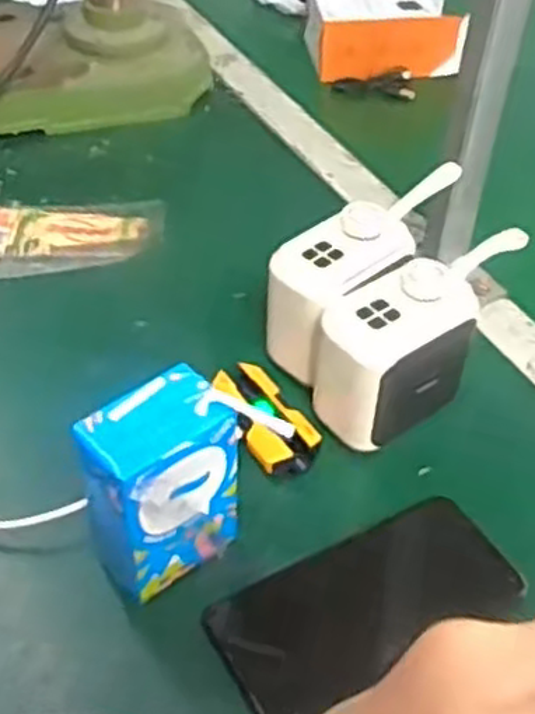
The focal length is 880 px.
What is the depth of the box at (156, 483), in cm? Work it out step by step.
Edges: (118, 397), (209, 562)
True span ~ 9.2 cm
Span in pixels = sqrt((209 - 118)**2 + (562 - 397)**2) = 188 px
Distance from the camera = focal length * true span / span in pixels = 880 * 9.2 / 188 = 43.1 cm
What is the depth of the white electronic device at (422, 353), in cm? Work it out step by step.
Edges: (311, 384), (527, 246)
True span ~ 15.1 cm
Span in pixels = sqrt((527 - 311)**2 + (384 - 246)**2) = 256 px
Distance from the camera = focal length * true span / span in pixels = 880 * 15.1 / 256 = 51.9 cm
